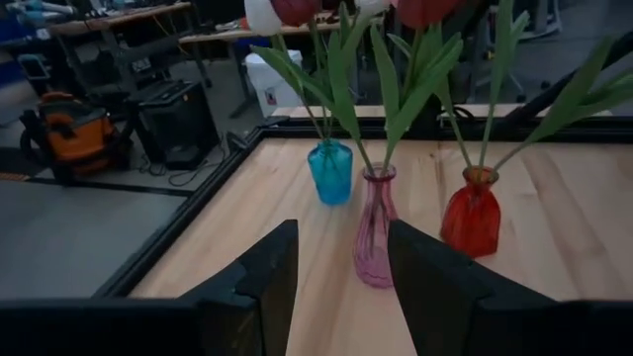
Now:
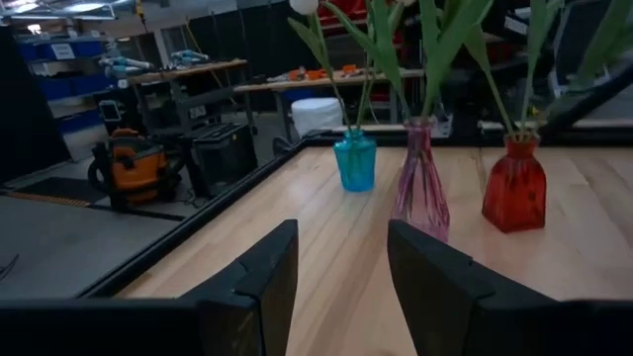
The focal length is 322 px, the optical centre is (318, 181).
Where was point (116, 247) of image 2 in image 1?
[69, 225]
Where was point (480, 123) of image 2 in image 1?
[439, 117]
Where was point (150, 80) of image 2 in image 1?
[77, 30]
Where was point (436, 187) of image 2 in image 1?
hidden
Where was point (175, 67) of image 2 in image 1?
[106, 13]
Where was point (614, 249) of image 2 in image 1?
[555, 277]
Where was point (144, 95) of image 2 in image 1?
[73, 47]
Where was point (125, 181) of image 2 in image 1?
[66, 152]
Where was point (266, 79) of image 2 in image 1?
[215, 27]
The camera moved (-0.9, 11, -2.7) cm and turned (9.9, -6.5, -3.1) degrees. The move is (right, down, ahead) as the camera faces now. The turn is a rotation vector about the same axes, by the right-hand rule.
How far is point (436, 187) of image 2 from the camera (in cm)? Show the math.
In image 1: hidden, so can't triangulate
Depth ≈ 35.9 cm
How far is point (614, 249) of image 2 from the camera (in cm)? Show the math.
In image 1: (555, 277)
Lens distortion: small
Without the rotation = (555, 277) rotated by (-9.9, 6.5, 3.1) degrees = (631, 372)
Shift in y = 372 - 249 = 123 px
Pixels from centre = 372 - 181 = 191 px
Depth = (focal length * move down - pixels from centre * move ahead) / shift = (322 * 11 - 191 * (-2.7)) / 123 = (3542 - (-515.7)) / 123 = 4057.7 / 123 = 33.0 cm
